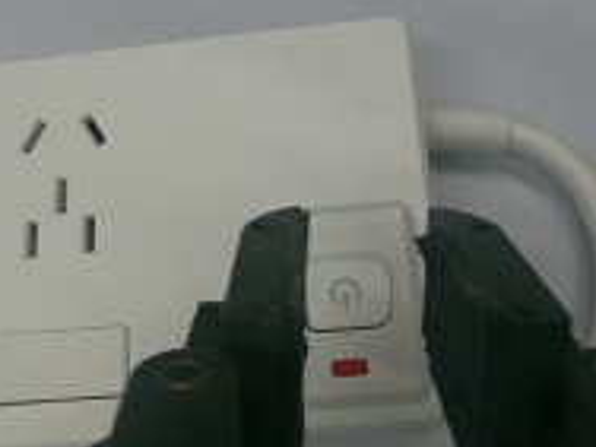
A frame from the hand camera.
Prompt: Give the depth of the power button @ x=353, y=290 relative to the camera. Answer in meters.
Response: 0.129 meters

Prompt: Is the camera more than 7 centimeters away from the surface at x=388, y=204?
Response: yes

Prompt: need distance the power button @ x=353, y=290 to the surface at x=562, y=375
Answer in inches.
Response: 2.3 inches

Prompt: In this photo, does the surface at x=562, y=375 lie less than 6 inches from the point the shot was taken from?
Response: yes

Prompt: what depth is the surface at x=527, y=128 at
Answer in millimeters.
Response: 149 millimeters

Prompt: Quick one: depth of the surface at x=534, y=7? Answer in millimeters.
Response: 168 millimeters

